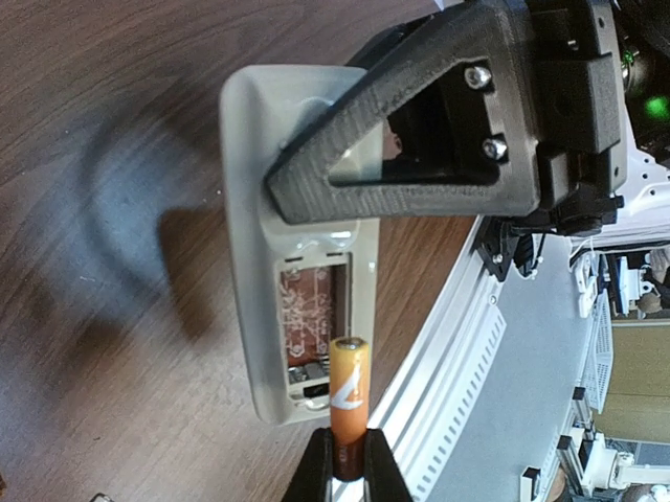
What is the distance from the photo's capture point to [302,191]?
3.46 inches

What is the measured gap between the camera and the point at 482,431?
353mm

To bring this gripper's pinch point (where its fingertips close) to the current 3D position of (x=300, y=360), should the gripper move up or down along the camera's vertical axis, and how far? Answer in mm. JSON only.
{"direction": "up", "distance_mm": 18}

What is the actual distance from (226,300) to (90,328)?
0.081 meters

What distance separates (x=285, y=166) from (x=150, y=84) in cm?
16.0

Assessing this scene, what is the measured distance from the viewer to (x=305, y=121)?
8.8 centimetres

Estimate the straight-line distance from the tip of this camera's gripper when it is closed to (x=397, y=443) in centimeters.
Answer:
21.2

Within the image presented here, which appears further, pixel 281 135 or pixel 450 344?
pixel 450 344

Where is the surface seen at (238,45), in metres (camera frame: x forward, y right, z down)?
(0.211, -0.075, -0.154)

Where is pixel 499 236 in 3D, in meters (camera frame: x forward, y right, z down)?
(0.379, 0.179, -0.029)

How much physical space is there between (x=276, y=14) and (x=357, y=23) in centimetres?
9.2

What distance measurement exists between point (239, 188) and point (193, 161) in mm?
122

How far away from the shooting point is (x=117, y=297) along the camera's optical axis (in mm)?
159

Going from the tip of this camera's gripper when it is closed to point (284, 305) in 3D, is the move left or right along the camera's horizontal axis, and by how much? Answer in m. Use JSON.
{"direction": "left", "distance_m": 0.020}

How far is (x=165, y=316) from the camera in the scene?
0.572ft

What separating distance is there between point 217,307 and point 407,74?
0.163 meters

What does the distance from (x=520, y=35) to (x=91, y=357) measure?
22.3 cm

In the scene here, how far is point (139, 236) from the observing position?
6.65 inches

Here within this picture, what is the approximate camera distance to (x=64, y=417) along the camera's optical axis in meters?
0.131

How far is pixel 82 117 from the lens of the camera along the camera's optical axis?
148 millimetres

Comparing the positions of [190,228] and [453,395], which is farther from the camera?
[453,395]

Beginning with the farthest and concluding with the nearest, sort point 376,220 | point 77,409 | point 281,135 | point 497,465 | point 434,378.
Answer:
point 497,465, point 434,378, point 77,409, point 376,220, point 281,135

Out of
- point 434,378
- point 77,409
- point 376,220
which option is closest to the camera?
point 376,220

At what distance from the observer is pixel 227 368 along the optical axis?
0.635ft

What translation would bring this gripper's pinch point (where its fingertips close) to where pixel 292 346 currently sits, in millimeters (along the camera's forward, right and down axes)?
(25, -19, -24)

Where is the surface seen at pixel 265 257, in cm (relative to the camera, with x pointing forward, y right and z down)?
(10.0, -2.3, -0.1)

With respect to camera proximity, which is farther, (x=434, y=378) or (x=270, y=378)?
(x=434, y=378)
